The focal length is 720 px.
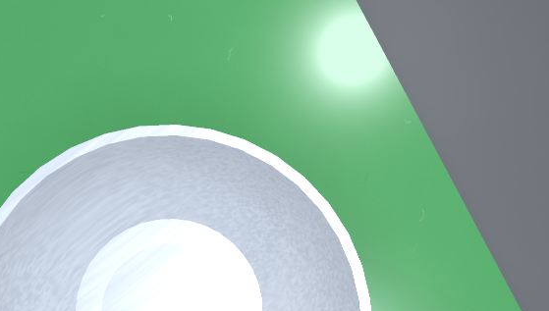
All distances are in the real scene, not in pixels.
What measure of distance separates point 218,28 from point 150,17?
0.023 metres

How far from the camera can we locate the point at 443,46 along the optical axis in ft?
0.835

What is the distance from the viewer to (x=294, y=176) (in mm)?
202

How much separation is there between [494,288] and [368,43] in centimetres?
9.4

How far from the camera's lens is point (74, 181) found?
8.11 inches

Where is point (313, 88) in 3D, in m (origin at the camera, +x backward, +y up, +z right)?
(-0.244, 0.023, 0.013)

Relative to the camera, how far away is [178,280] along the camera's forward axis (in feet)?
0.755

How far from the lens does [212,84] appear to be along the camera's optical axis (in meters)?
0.240

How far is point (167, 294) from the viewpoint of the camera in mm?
229

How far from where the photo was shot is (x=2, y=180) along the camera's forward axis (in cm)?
22.9

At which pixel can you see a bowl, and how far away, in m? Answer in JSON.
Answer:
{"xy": [159, 265], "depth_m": 0.230}

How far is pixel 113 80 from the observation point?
0.774 feet

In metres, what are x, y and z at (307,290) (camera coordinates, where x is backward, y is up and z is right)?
(-0.223, -0.042, 0.010)
